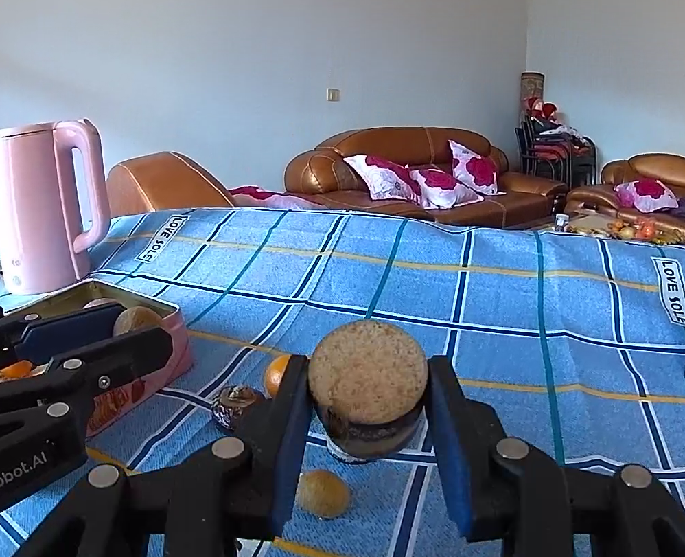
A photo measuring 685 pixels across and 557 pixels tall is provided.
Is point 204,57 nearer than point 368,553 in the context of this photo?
No

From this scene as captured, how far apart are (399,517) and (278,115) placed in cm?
269.6

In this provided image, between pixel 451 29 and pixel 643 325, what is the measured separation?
3709mm

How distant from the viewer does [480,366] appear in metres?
0.301

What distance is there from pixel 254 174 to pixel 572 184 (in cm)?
272.3

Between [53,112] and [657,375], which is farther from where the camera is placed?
[53,112]

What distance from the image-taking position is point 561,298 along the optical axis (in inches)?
14.22

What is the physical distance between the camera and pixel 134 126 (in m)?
2.076

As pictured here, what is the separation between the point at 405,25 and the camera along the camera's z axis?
2.917 metres

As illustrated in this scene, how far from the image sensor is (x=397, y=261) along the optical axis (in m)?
0.436

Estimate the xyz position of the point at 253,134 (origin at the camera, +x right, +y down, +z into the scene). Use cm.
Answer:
(-57.0, -89.9, 251.9)

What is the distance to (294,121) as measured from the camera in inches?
104.32

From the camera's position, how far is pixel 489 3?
10.998 feet

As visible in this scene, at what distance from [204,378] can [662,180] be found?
3730mm

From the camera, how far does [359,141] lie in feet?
8.942

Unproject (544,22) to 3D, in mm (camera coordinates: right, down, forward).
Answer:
(2159, -2753, 3552)

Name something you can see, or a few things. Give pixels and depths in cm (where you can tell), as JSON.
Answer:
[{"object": "dark fruit", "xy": [236, 403]}, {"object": "cork lid jar", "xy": [367, 374], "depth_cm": 10.9}, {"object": "yellowish fruit", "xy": [322, 492], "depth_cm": 18.3}, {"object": "blue cloth", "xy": [567, 335], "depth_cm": 32.4}]

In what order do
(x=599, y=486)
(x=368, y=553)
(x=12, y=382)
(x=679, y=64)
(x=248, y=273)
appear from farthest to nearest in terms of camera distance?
(x=679, y=64) > (x=248, y=273) > (x=368, y=553) > (x=12, y=382) > (x=599, y=486)
